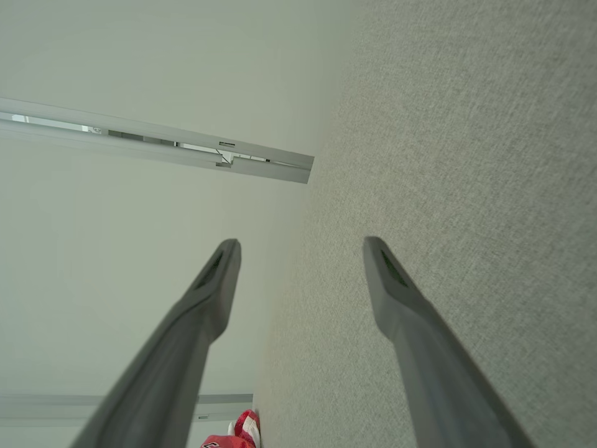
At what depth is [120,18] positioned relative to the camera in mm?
559

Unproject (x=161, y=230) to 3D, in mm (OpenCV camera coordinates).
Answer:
(-363, 17, 805)

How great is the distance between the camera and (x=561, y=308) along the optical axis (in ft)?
0.389

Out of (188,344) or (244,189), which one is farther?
(244,189)

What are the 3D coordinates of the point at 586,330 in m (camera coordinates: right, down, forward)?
(0.106, 0.039, 0.111)

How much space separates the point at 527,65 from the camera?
0.455 ft

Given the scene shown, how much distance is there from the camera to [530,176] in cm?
13.4

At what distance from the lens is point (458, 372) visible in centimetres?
6.3

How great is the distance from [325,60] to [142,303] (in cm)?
84.0

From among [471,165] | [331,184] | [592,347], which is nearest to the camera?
[592,347]

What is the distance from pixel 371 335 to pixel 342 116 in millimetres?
233

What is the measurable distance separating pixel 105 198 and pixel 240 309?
20.46 inches

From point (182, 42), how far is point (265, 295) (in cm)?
72.3

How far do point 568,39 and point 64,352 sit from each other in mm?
1316

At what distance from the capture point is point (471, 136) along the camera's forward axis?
0.165m

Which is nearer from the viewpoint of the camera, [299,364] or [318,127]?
[299,364]

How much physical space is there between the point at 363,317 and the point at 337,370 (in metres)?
0.067

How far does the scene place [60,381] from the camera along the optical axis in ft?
3.415

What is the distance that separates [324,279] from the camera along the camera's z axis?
32.0 cm

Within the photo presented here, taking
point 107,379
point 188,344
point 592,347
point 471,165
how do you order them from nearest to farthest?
point 188,344 < point 592,347 < point 471,165 < point 107,379

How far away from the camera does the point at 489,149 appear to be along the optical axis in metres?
0.153

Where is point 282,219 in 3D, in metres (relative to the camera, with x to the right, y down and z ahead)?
(-0.046, -0.013, 0.849)

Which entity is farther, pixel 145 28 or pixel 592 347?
pixel 145 28
